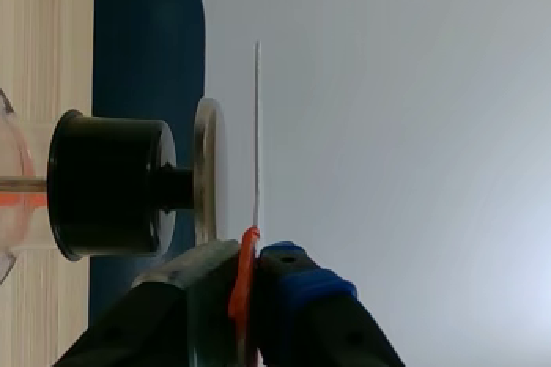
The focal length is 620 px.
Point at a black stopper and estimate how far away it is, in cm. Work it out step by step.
Pixel: (117, 186)
Edges: (48, 185), (191, 185)
Size in pixels = 191 - 48 = 143 px
Actual size ≈ 3.4 cm
Distance from the camera = focal length · actual size / size in pixels = 620 · 3.4 / 143 = 14.7 cm
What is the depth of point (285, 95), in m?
1.154
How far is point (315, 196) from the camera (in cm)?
140.0
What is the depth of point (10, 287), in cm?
40.0
